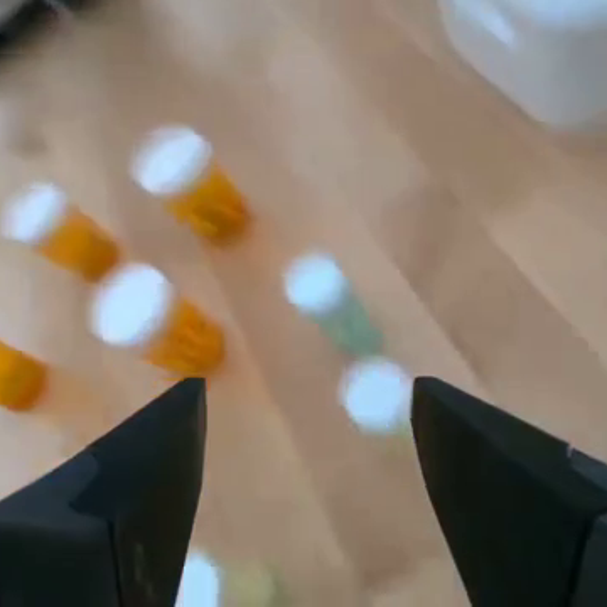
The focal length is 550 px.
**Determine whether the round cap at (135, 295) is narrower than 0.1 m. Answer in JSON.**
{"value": true}

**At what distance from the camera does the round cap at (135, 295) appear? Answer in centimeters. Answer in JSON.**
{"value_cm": 29}

